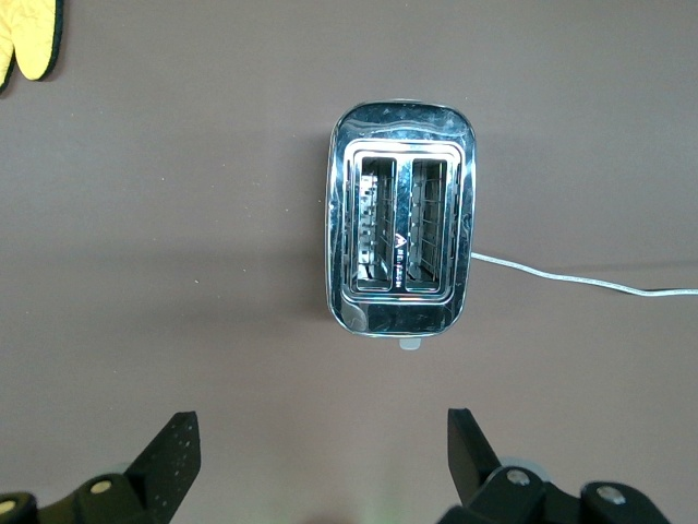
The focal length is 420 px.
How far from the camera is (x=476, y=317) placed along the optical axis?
0.649 metres

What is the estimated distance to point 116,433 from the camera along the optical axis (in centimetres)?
66.8

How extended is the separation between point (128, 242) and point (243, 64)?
305 mm

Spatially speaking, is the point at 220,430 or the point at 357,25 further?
the point at 220,430

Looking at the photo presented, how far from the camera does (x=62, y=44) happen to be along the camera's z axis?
0.570 metres

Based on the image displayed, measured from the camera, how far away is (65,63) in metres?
0.574

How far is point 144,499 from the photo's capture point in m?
0.116

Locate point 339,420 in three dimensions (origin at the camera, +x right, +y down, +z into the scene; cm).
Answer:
(-1.9, 25.1, 67.4)

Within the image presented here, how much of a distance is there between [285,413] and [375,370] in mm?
160

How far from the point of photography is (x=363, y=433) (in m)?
0.678

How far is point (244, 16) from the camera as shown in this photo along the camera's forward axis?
0.571m

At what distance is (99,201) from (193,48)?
255 millimetres

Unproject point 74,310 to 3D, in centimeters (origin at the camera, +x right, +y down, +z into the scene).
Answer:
(-41.8, 7.1, 63.2)

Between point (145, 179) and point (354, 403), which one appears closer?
point (145, 179)

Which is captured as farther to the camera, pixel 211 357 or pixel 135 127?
pixel 211 357

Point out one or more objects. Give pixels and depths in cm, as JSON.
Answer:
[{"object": "toaster", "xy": [401, 218], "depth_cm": 44.1}]

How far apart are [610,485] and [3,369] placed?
817 millimetres

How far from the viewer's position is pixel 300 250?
62.6 cm
